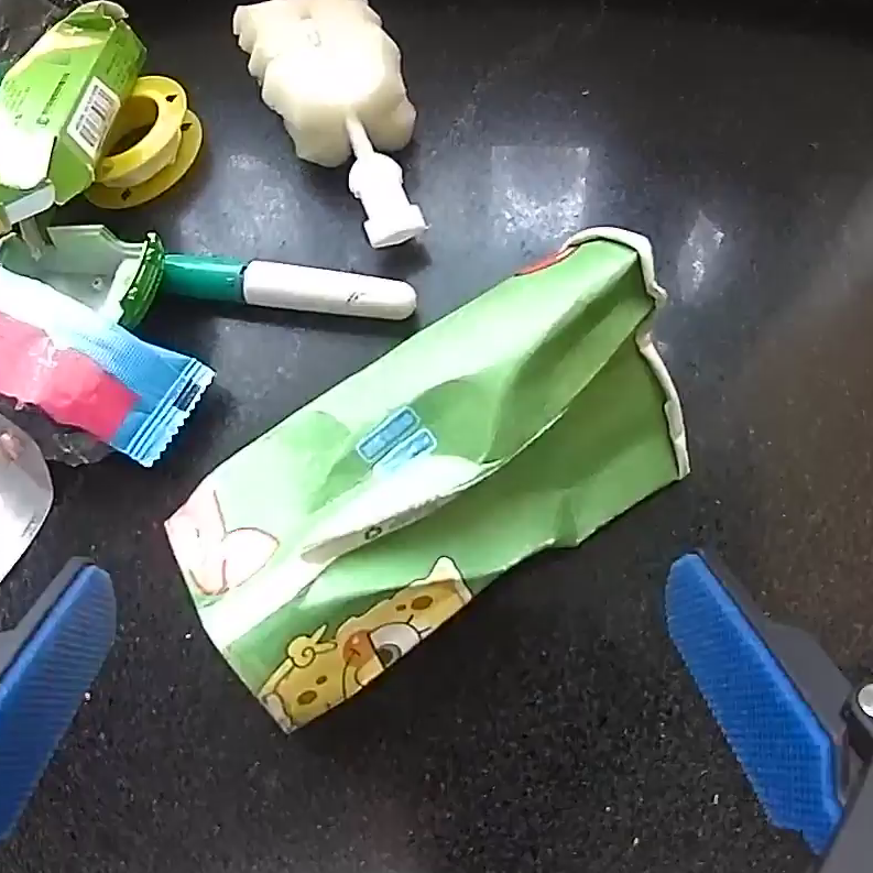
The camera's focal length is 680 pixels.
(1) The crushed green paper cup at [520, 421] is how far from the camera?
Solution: 17.5 centimeters
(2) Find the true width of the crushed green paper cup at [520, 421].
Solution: 6.8 centimeters
